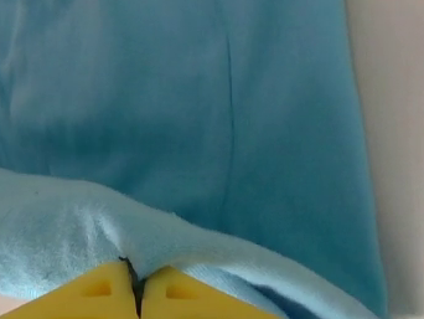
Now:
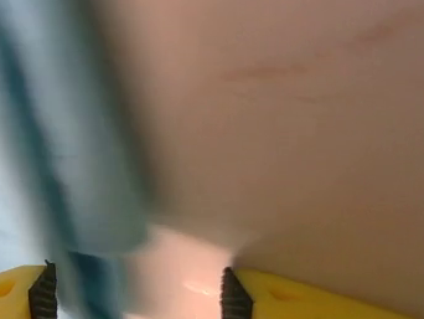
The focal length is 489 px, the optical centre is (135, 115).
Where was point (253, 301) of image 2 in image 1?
on the gripper
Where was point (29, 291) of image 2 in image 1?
on the gripper
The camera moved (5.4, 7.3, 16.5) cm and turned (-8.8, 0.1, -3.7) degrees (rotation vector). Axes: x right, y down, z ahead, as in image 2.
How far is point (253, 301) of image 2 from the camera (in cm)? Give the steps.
In image 1: it moves with the camera, so can't triangulate
Depth by eye ≈ 7.6 cm
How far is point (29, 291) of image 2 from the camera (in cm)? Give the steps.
In image 1: it moves with the camera, so can't triangulate
Depth by eye ≈ 7.8 cm
